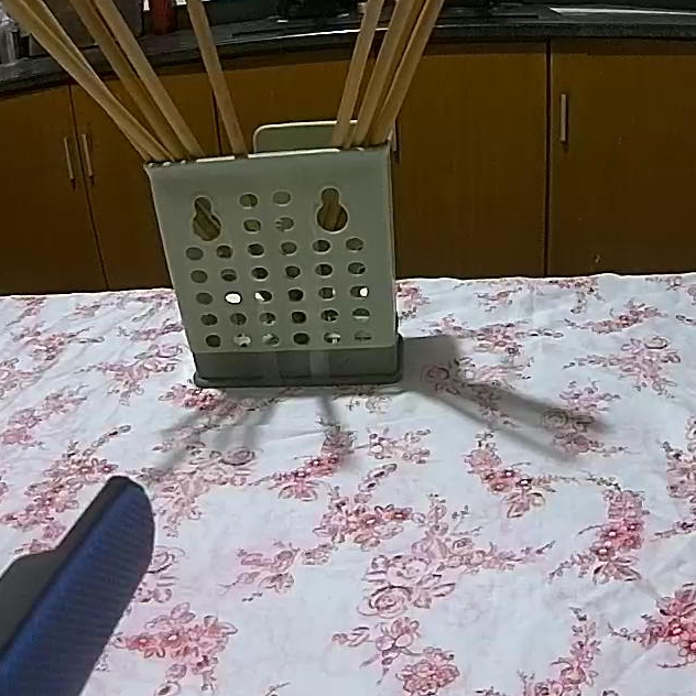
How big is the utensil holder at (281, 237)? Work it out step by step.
Physical span ≈ 15.7 cm
Edge pixels: (266, 126), (282, 385)
Span in the image = √((282 − 266)² + (385 − 126)²) = 259 px
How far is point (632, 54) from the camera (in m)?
1.420
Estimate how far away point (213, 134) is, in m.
1.496
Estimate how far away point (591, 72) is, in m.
1.440
